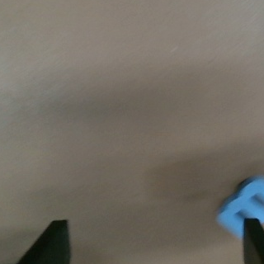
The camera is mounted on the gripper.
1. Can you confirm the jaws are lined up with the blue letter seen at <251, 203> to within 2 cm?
no
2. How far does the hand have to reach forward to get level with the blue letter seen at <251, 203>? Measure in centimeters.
2.6
